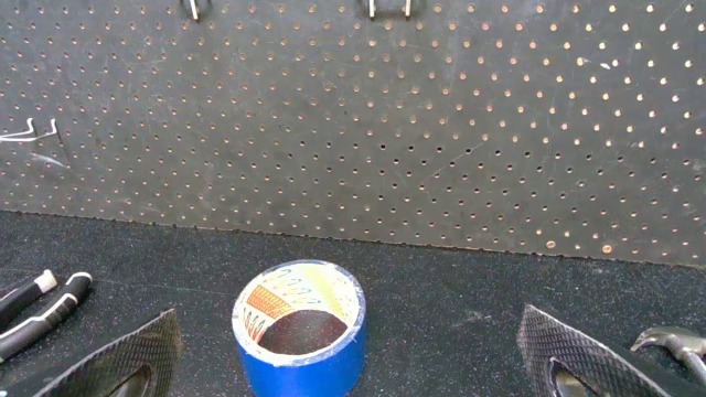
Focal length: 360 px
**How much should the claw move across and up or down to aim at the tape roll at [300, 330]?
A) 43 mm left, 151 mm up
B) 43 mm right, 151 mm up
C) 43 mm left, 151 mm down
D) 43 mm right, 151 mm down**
C) 43 mm left, 151 mm down

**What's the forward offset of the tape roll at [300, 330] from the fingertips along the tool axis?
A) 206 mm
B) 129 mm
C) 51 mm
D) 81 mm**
B) 129 mm

